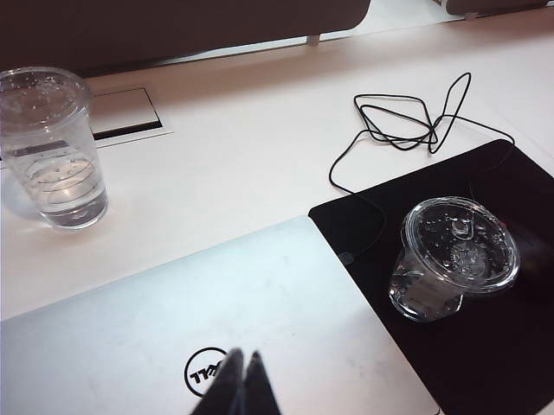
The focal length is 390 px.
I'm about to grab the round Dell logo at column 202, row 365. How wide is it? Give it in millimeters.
26 millimeters
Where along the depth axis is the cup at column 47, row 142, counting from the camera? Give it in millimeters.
324 millimeters
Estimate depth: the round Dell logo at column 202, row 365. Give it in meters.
0.333 meters
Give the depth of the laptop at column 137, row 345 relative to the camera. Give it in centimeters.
33.8 centimeters
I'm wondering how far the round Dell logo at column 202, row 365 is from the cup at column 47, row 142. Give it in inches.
8.9 inches
